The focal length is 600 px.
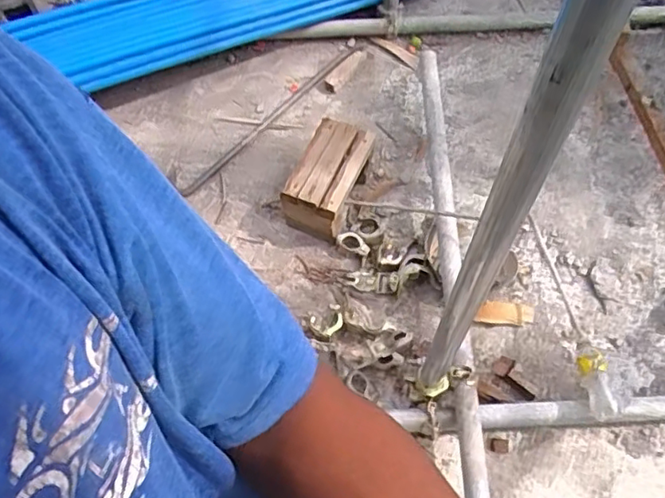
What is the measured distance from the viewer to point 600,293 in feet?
4.757

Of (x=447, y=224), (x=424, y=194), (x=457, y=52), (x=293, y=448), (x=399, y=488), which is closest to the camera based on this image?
(x=399, y=488)

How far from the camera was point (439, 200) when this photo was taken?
1.484m

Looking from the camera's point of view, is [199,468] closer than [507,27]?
Yes

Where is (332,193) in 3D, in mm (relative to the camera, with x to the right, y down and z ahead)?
(0, -135, 1446)

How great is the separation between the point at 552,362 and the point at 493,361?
0.467 ft

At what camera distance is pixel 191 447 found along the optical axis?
293 millimetres

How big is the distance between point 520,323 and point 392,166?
56.6 centimetres

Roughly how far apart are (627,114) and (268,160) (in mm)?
1059

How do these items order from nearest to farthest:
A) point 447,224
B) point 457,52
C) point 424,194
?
1. point 447,224
2. point 424,194
3. point 457,52

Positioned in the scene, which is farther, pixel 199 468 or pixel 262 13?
pixel 262 13

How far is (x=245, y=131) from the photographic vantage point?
1777 millimetres

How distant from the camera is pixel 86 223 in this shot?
226 mm

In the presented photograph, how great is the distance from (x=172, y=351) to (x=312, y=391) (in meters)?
0.081

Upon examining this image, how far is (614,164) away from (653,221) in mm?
209

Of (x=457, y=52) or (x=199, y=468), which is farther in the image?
(x=457, y=52)

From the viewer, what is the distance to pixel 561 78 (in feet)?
1.557

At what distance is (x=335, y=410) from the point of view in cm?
30.2

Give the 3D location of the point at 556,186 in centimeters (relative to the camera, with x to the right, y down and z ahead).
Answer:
(62.4, -17.4, 166.2)

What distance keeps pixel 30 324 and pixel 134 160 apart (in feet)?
0.331

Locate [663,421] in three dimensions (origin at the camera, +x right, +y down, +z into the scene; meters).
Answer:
(0.697, 0.364, 1.262)

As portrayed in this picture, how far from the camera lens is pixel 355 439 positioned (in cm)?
28.9

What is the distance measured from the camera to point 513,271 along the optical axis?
4.871ft
